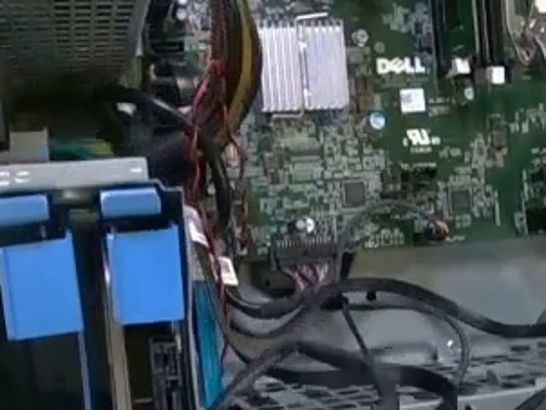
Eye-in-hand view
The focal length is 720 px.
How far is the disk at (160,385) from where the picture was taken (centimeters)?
About 20.4 cm
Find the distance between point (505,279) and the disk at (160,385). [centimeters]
About 25.5 cm
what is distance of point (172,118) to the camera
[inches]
About 10.5 in
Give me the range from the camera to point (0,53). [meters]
About 0.254 m
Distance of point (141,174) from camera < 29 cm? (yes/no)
Yes
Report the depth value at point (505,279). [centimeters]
About 40.2 cm
